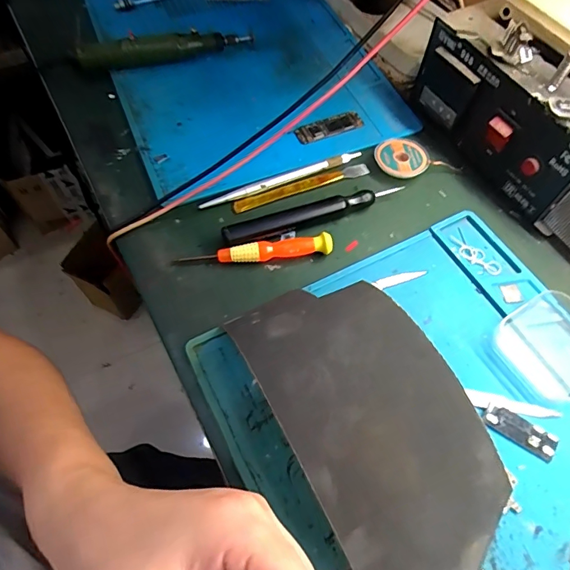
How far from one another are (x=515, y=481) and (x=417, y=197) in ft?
0.701

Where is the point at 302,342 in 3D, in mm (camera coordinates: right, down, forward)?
(10, 33, 248)

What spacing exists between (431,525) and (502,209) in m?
0.252

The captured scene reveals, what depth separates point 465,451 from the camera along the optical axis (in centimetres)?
22.7

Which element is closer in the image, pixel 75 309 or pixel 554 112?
pixel 554 112

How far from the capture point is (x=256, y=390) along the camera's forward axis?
275 millimetres

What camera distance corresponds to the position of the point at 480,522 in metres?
0.227

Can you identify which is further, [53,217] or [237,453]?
[53,217]

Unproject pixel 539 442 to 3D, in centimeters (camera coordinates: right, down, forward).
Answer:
(15.4, 9.6, 26.2)

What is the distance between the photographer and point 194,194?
339 mm

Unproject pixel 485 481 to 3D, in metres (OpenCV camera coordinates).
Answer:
(0.105, 0.103, 0.228)

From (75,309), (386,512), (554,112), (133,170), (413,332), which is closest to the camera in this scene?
(386,512)

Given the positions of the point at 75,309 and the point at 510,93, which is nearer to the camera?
the point at 510,93

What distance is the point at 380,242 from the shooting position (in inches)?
13.15

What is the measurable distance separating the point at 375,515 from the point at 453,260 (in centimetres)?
19.3

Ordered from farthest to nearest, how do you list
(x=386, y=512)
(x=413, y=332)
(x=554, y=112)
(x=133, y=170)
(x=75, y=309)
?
(x=75, y=309)
(x=133, y=170)
(x=554, y=112)
(x=413, y=332)
(x=386, y=512)

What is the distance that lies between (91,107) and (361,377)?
0.346 metres

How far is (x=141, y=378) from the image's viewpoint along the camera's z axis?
1046mm

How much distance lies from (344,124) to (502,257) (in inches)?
6.85

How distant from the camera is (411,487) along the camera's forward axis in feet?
0.719

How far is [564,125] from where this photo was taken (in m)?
0.283

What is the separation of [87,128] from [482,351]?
381 millimetres

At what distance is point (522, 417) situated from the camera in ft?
0.887
